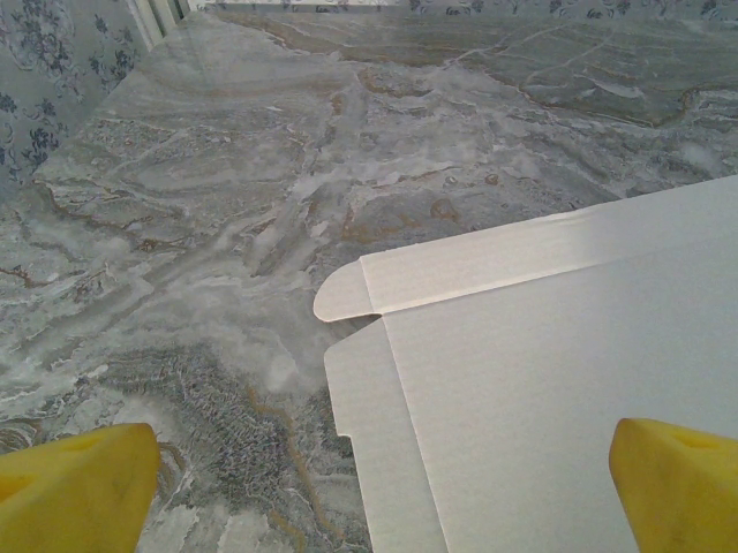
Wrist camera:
Give me the depth of the paper box seen at (554, 380). In metres, please. Answer: About 0.165 meters
Give me the side offset to the paper box seen at (554, 380), measured from the fingertips. In metres, please. Answer: Right: 0.063 meters
